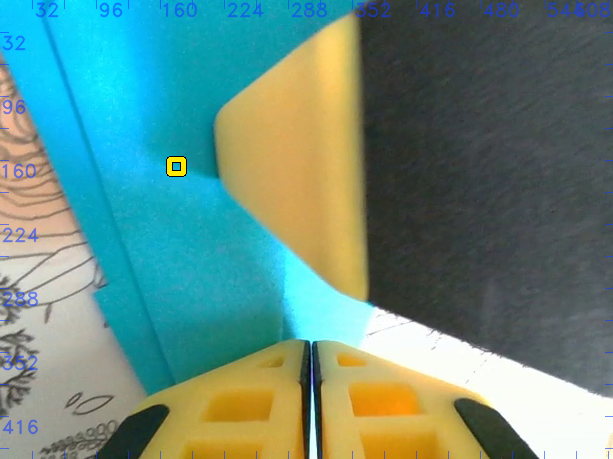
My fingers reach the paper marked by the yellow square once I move 2.5 centimetres to the left, 4.6 centimetres up and 0.2 centimetres forward.
